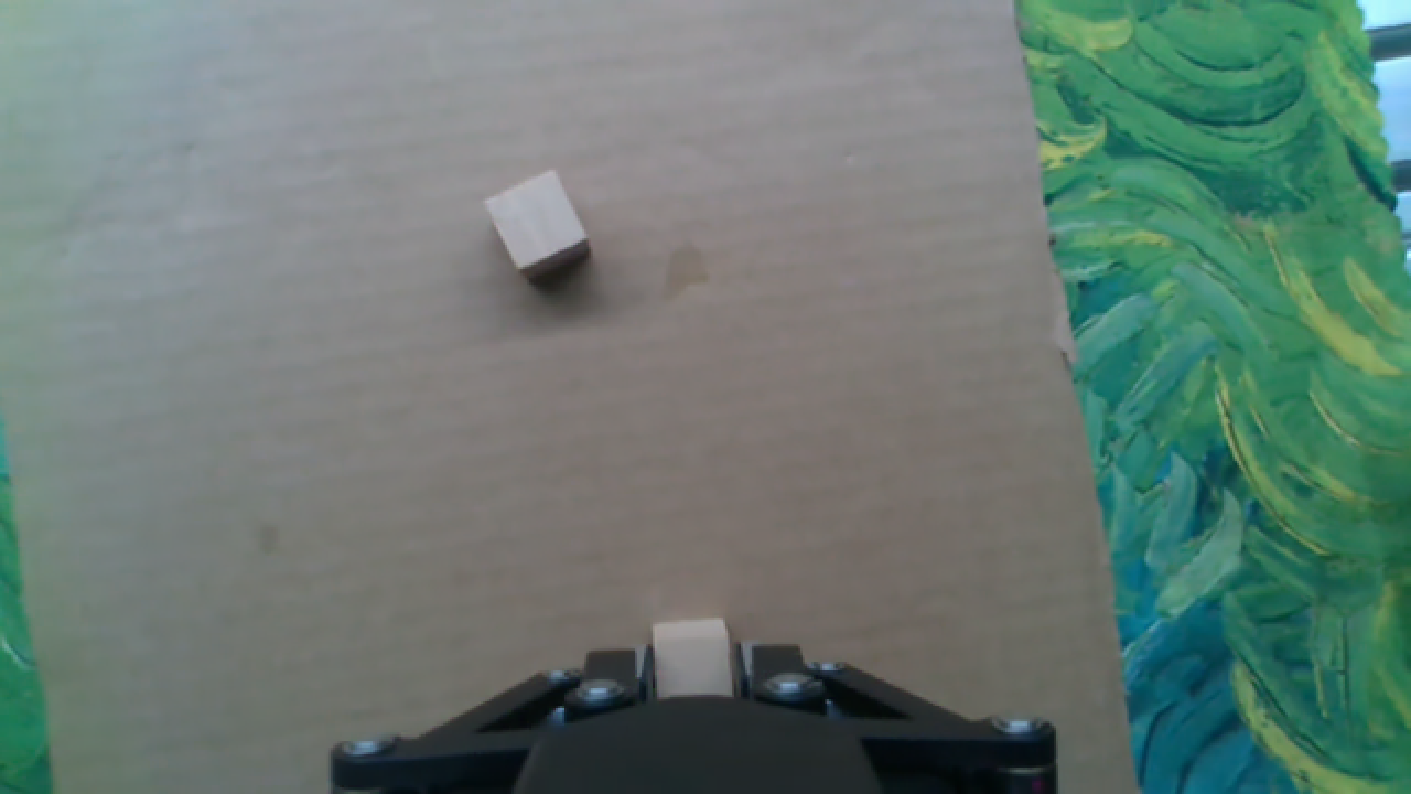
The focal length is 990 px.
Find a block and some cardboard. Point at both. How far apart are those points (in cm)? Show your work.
Block: at (532, 210), depth ≈ 25.3 cm
Cardboard: at (393, 470), depth ≈ 26.8 cm
Gap in the image plane ≈ 7.8 cm
Depth gap = 26.8 - 25.3 = 1.5 cm
Straight-line distance = √(gap in the image plane² + depth gap²) = √(7.8² + 1.5²) = 7.9 cm
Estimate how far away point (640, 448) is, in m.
0.272
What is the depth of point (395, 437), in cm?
26.8
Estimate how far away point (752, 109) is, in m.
0.276
